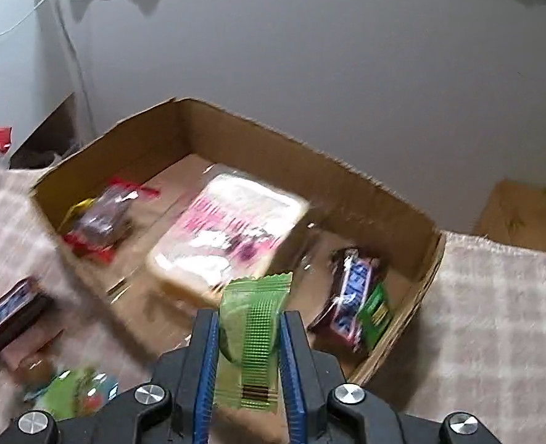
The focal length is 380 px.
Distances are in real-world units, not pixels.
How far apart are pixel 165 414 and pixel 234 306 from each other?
0.06m

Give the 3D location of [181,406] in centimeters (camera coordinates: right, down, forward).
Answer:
(-2.0, 4.1, 7.5)

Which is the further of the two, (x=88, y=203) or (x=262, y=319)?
(x=88, y=203)

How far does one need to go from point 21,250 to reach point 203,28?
51.2 centimetres

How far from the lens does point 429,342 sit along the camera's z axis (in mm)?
239

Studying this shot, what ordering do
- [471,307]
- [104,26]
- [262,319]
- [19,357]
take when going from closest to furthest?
[262,319], [19,357], [471,307], [104,26]

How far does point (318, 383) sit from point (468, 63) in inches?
26.57

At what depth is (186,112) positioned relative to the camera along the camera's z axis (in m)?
0.33

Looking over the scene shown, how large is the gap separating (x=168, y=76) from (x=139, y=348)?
610mm

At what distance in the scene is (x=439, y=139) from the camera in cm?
69.8

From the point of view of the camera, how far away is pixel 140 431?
6.6 cm

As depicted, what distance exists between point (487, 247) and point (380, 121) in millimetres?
457

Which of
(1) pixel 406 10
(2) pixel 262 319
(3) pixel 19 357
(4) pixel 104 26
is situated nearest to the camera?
(2) pixel 262 319

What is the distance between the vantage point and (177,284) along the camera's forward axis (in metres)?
0.23

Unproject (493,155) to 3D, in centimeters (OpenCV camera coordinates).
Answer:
(46.5, -13.9, 69.4)

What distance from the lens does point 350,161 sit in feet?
2.54

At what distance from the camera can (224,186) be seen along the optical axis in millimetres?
274

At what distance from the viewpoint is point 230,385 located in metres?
0.12

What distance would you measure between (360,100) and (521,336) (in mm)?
537

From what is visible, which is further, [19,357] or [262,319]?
[19,357]

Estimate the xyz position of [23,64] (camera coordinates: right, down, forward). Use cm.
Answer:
(-47.5, -30.8, 57.2)

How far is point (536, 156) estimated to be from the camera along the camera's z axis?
67.0 cm

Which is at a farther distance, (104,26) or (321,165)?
(104,26)
